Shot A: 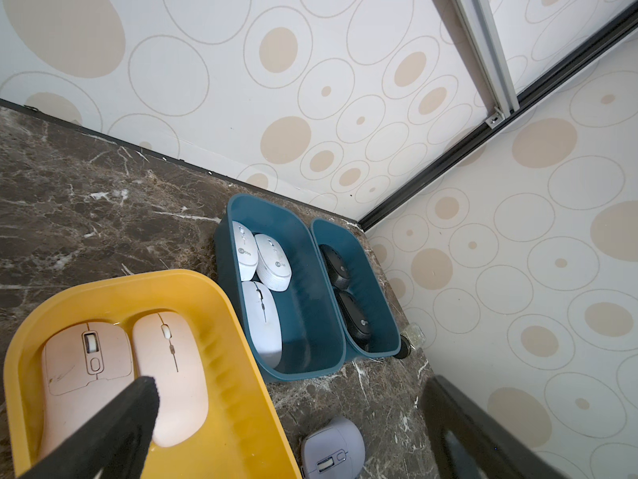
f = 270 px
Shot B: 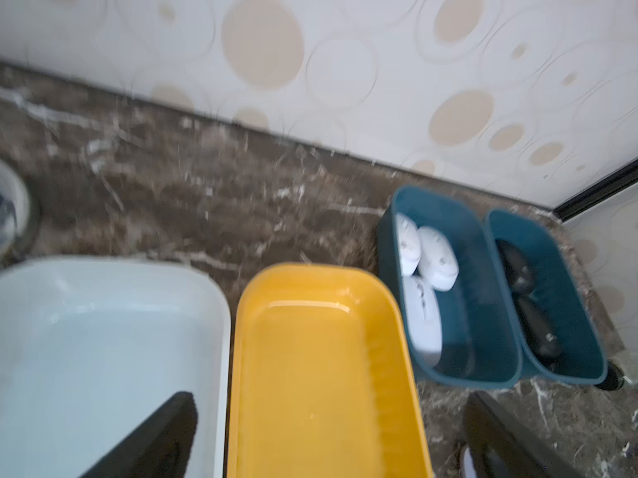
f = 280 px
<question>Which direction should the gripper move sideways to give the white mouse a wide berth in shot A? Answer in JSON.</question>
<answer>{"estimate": "right"}</answer>
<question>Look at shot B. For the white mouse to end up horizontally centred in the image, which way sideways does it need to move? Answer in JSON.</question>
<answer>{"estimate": "left"}</answer>
